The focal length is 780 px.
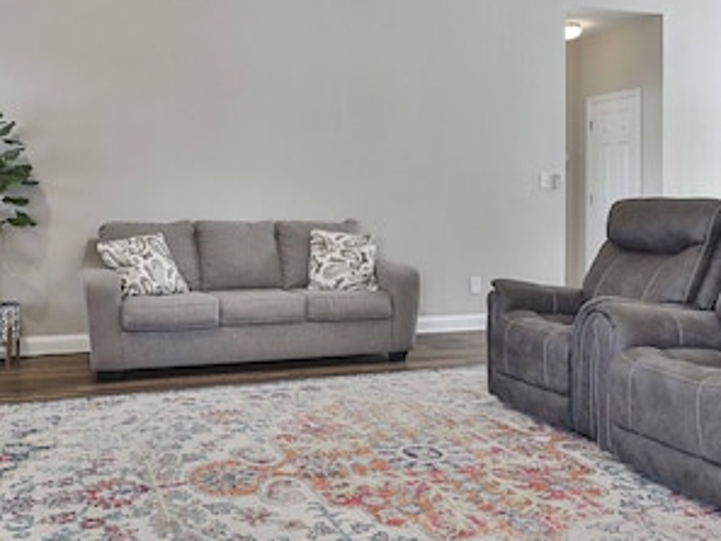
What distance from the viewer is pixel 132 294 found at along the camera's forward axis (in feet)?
15.3

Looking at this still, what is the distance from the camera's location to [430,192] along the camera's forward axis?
609cm

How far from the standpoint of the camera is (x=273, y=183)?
5627mm

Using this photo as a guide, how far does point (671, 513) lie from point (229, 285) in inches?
123

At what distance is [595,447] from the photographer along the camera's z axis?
339 cm

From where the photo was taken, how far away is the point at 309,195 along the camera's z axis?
18.8ft

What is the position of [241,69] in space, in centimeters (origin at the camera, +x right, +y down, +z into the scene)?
(-87, -146, 546)

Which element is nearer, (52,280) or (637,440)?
(637,440)

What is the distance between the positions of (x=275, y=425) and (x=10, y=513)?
1.29 metres

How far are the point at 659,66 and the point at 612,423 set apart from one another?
461cm

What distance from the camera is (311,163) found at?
572 centimetres

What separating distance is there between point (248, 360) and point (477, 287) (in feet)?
7.34

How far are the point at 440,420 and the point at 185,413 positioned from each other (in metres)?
1.21

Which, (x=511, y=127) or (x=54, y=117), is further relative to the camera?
(x=511, y=127)

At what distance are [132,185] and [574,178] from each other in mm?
4638

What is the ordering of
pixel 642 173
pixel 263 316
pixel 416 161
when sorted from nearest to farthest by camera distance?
1. pixel 263 316
2. pixel 416 161
3. pixel 642 173

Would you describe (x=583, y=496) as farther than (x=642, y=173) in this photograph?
No

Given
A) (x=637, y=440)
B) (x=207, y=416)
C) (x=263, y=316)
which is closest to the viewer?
(x=637, y=440)

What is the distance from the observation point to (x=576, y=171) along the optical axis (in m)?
7.99

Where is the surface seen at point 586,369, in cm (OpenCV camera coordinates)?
(92, 40, 339)

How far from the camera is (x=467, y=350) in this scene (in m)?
5.41

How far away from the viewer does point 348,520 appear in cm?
263

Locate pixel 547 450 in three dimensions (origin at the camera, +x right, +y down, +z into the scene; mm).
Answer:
(753, 724, 3372)
